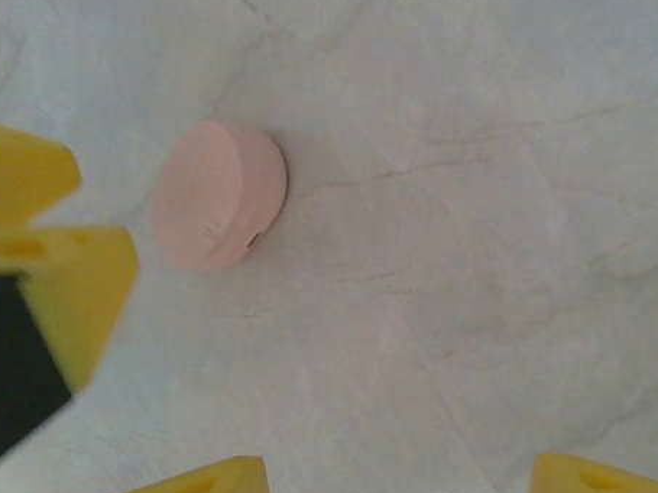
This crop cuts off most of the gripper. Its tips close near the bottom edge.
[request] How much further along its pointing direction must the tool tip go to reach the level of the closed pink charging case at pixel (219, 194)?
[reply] 11.3 centimetres
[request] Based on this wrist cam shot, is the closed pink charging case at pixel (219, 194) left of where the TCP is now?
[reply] yep
